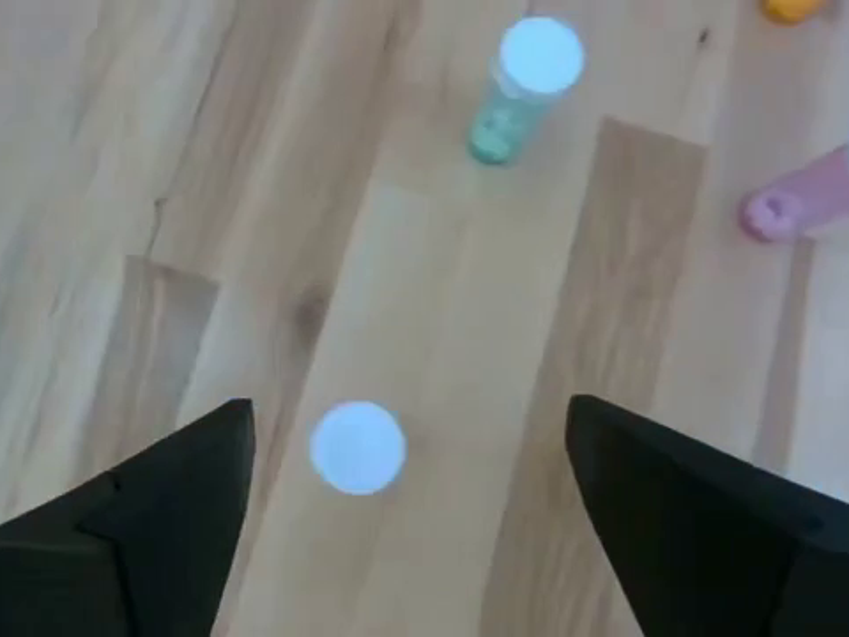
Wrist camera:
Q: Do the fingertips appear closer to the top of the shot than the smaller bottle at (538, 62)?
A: No.
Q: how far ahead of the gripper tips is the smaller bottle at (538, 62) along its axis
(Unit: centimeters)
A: About 9.9 cm.
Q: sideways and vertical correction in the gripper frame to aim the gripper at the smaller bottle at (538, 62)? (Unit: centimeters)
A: 4.6 cm right; 7.1 cm up.
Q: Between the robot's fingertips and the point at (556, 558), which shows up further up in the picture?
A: The robot's fingertips.
